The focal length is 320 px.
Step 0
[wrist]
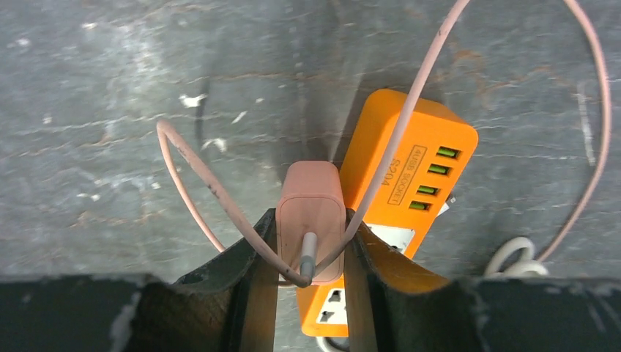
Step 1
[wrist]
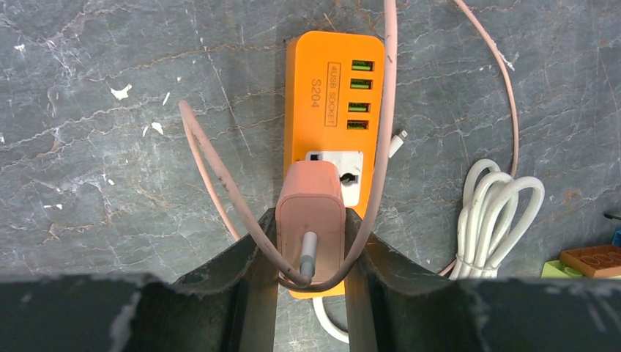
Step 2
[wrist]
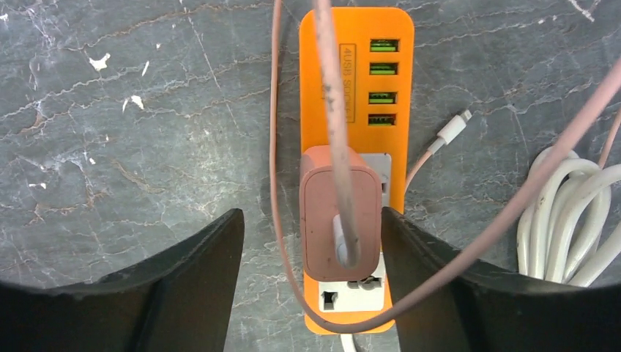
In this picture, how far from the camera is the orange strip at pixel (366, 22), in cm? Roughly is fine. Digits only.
13
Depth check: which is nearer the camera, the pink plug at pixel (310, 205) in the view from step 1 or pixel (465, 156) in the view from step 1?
pink plug at pixel (310, 205) in the view from step 1
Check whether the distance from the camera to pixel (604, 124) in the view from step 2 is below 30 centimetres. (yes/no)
Yes
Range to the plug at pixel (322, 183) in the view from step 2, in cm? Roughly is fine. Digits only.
12
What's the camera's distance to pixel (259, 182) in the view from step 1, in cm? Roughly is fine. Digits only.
21
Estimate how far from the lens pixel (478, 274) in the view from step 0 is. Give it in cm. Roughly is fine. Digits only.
25
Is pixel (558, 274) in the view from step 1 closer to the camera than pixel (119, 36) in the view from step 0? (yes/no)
No
